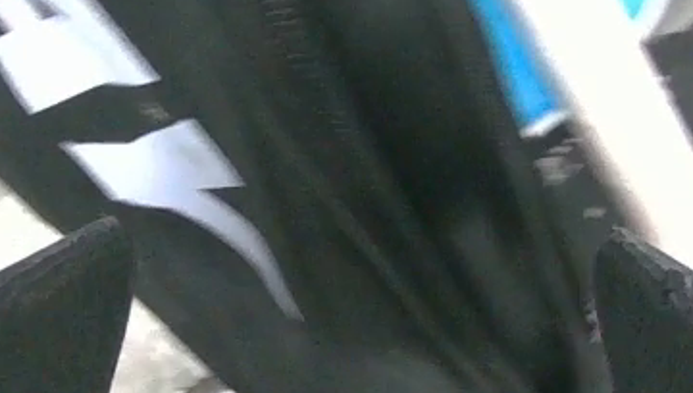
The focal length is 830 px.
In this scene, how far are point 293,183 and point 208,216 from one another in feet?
0.081

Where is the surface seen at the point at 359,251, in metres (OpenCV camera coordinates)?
(0.004, 0.015, 0.235)

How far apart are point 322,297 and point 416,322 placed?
30 mm

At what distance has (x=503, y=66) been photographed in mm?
229

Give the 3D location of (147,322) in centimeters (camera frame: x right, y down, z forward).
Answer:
(-5.4, 3.4, 23.3)

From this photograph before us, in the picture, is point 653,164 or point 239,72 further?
point 653,164

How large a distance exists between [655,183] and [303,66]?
0.107 metres

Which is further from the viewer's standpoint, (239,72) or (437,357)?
(437,357)

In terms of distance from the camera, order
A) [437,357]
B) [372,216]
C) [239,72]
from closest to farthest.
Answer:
[239,72], [372,216], [437,357]

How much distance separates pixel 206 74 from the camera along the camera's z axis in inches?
8.24

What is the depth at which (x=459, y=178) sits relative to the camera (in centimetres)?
23.5

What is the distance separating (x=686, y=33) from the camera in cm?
27.5

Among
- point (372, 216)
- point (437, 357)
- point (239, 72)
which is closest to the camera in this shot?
point (239, 72)

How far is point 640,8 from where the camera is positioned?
0.242 m

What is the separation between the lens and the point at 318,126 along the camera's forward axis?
21.9cm

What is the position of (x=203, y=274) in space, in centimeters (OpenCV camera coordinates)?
(-3.9, 2.1, 23.3)

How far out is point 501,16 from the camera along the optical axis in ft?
0.732

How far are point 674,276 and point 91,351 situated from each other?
0.088m

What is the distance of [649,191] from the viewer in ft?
0.772

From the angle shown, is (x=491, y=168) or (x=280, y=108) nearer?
(x=280, y=108)

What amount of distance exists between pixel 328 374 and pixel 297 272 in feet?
0.120

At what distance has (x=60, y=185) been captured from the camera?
21.3 centimetres

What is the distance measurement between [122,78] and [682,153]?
156mm
